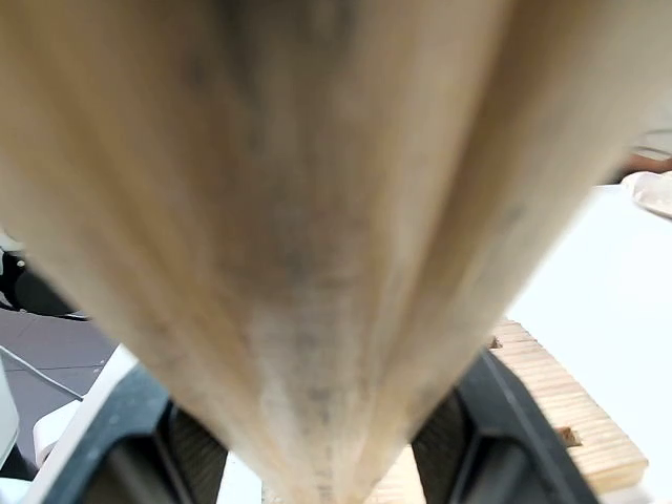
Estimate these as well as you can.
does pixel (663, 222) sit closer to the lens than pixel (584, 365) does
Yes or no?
no
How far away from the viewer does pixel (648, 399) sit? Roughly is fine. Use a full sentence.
From the lens, pixel (648, 399) is about 10 in away.
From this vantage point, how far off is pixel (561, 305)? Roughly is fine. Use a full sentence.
Seen from the camera, pixel (561, 305) lies at a depth of 13 in.
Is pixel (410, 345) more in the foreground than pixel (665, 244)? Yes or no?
yes
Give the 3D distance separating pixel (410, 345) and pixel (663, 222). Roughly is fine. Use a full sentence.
The estimated distance from pixel (663, 222) to pixel (410, 345) is 25 in.
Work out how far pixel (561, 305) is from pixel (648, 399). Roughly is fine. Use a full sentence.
Measured in 3D, the distance from pixel (561, 305) to pixel (648, 399) is 5 in.
